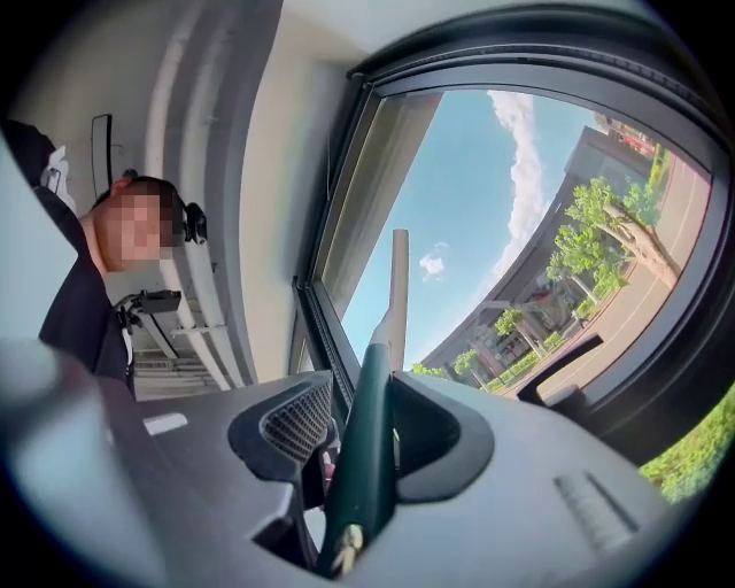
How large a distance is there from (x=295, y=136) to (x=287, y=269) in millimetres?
526

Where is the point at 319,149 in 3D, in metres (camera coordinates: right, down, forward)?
(-0.155, -0.473, 0.483)

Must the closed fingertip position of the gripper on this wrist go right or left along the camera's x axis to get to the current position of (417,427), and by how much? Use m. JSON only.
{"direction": "right", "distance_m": 0.033}

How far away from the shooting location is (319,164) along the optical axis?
20.37 inches

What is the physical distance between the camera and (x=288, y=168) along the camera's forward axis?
1.583 feet

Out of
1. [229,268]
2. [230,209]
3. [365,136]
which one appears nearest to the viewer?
[365,136]

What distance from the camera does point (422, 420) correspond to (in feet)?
0.233

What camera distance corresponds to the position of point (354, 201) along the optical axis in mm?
587

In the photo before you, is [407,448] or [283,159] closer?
[407,448]

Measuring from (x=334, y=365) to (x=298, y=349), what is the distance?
74.3 centimetres

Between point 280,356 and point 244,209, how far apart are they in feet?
3.412

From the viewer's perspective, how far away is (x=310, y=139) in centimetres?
44.7

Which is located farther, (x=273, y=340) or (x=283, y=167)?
(x=273, y=340)

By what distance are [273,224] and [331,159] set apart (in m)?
0.321

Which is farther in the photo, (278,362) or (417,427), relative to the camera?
(278,362)

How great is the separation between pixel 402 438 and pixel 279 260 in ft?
2.492

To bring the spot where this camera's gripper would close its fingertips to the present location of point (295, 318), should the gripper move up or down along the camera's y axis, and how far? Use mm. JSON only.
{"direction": "down", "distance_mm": 114}

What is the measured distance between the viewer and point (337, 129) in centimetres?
39.8

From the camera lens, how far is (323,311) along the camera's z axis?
2.070 feet

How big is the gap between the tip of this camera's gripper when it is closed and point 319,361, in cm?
48.1

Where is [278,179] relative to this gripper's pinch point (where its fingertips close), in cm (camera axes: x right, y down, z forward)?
(-28.7, -42.4, 38.5)

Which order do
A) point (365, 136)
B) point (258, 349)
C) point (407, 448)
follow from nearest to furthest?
point (407, 448), point (365, 136), point (258, 349)

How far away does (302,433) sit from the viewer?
3.04 inches

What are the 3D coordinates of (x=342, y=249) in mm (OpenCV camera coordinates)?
(-96, -167, 706)

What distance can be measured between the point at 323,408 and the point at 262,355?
1.250m

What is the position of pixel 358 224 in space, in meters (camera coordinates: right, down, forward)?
(-0.028, -0.256, 0.652)

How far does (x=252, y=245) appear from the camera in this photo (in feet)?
1.956
